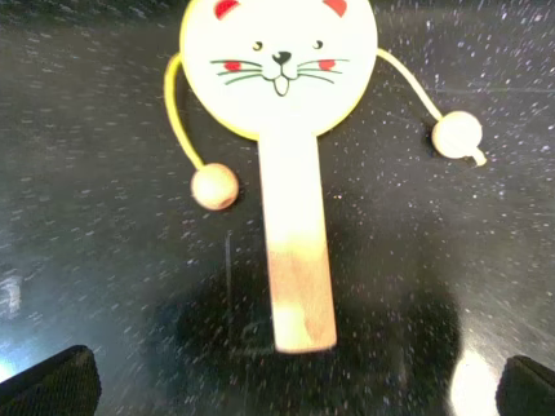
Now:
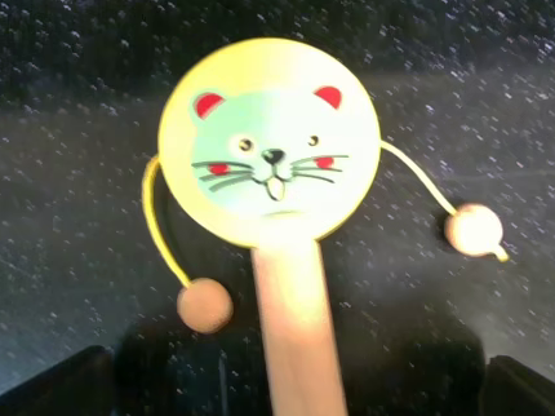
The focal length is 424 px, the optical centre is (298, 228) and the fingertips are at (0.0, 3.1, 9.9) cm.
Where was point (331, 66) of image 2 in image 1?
out of view
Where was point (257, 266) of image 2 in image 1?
[261, 155]
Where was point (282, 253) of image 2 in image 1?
[283, 141]
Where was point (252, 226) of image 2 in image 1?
[259, 117]
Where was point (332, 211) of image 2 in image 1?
[330, 109]
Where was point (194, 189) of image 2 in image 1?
[211, 84]
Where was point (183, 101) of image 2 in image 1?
[203, 3]
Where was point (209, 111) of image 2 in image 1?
[226, 14]
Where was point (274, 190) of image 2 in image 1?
[280, 87]
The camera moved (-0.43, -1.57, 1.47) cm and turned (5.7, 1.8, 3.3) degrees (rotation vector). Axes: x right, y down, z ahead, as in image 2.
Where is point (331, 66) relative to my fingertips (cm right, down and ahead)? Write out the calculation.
Match in image 1: out of view, so can't triangulate
Depth ≈ 9.2 cm
Right of the camera = (x − centre x) × depth / focal length = (331 − 298) × 9.2 / 424 = 0.7 cm
Down from the camera = (y − centre y) × depth / focal length = (66 − 228) × 9.2 / 424 = -3.5 cm
From the fingertips = (right, down, depth) − fingertips = (0.7, -3.5, 9.2) − (0.0, 3.1, 9.9) = (0.7, -6.6, -0.7) cm
Between the fingers? no
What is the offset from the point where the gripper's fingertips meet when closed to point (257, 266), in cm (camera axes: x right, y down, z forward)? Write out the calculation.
Match in image 1: (261, 155)
Lens distortion: small
With the camera's turn undone = (261, 155) rotated by (-5.7, -1.8, -3.3) degrees = (245, 200)
Parallax in y = 200 − 266 = -66 px
Pixels from centre = 200 − 228 = -28 px
Depth = (focal length × move down − pixels from centre × move ahead) / parallax = (424 × (-1.57) − (-28) × 1.47) / (-66) = (-665.68 − (-41.16)) / (-66) = -624.52 / (-66) = 9.5 cm
Right of the camera = (x − centre x) × depth / focal length = (257 − 298) × 9.5 / 424 = -0.9 cm
Down from the camera = (y − centre y) × depth / focal length = (266 − 228) × 9.5 / 424 = 0.9 cm
From the fingertips = (right, down, depth) − fingertips = (-0.9, 0.9, 9.5) − (0.0, 3.1, 9.9) = (-0.9, -2.2, -0.4) cm
Between the fingers? no
